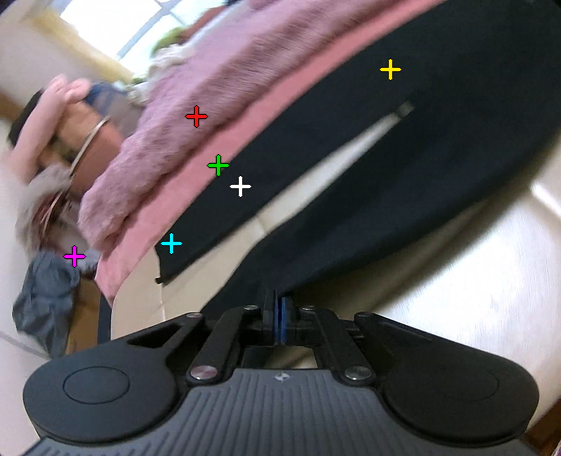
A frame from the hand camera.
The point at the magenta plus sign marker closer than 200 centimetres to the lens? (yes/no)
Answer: Yes
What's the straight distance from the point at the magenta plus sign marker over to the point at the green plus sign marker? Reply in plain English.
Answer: I'd say 145.3 centimetres.
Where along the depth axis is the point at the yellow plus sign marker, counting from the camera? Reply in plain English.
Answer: It's 27.3 centimetres away.
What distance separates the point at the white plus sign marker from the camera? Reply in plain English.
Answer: Roughly 34.5 centimetres.
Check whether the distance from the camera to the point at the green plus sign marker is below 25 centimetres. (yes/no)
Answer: No
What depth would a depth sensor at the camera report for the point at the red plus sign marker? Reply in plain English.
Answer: Roughly 42.4 centimetres from the viewpoint.
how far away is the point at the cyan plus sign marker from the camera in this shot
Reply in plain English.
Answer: It's about 39.8 centimetres away.
